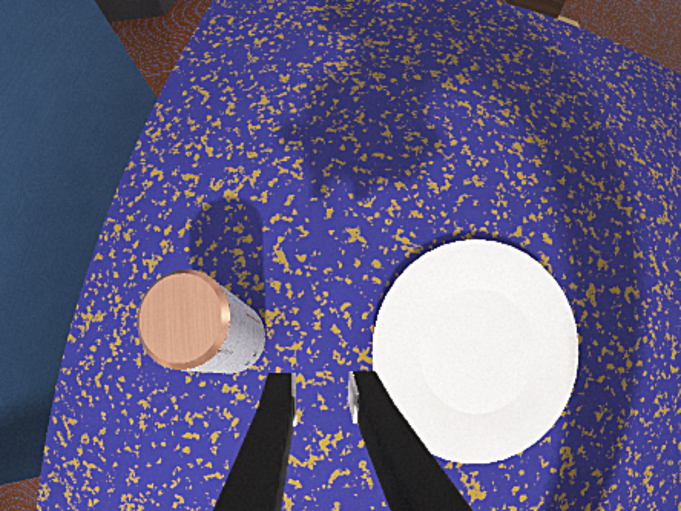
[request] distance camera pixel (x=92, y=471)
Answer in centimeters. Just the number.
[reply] 30.3
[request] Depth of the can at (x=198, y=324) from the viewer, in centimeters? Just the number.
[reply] 22.9
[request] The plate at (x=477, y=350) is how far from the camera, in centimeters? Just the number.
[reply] 33.8
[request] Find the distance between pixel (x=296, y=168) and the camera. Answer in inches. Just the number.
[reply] 15.7
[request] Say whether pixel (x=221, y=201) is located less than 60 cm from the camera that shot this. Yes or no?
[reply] Yes.
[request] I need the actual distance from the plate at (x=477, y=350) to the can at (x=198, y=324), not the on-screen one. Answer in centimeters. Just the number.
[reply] 24.2
